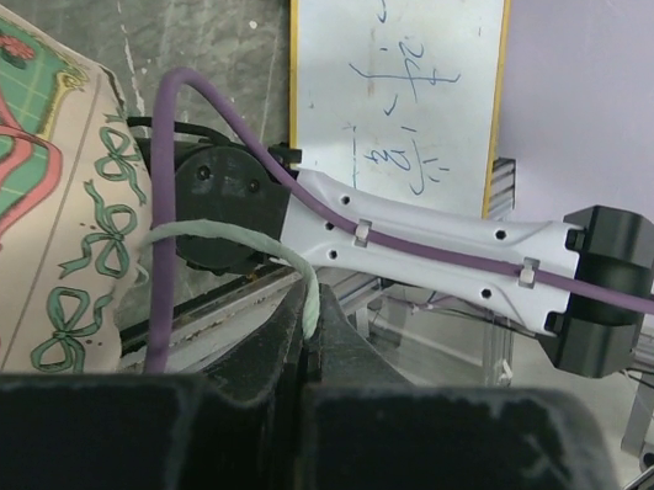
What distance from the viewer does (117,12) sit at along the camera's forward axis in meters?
0.337

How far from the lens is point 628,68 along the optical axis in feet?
2.214

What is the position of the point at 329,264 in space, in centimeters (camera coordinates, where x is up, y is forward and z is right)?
(-1.1, 29.2, 0.2)

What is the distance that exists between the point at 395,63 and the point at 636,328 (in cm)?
29.7

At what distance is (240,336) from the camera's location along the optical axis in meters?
0.480

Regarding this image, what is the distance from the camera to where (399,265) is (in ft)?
0.925

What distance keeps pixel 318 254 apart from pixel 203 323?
0.655 ft

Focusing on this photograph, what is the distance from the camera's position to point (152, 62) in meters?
0.362

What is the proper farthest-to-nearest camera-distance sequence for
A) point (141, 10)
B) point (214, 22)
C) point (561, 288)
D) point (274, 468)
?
point (214, 22)
point (141, 10)
point (561, 288)
point (274, 468)

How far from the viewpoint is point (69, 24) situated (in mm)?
317

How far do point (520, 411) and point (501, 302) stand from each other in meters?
0.249

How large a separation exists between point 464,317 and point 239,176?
0.829m

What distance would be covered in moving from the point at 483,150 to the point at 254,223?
32.4 centimetres

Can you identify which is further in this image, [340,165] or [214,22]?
[340,165]

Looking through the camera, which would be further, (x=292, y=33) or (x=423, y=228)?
(x=292, y=33)

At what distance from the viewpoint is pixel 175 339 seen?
0.428 m

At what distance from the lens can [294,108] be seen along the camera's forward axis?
43.5 centimetres

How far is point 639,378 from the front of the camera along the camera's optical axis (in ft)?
2.585

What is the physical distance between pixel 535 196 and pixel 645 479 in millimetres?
455

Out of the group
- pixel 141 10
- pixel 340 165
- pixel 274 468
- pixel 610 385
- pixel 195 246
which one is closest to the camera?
pixel 274 468

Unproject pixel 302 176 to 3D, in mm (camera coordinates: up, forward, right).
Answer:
(42, 294, -15)

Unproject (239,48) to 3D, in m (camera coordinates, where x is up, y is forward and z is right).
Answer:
(0.169, 0.411, -0.075)

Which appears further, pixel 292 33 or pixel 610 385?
pixel 610 385
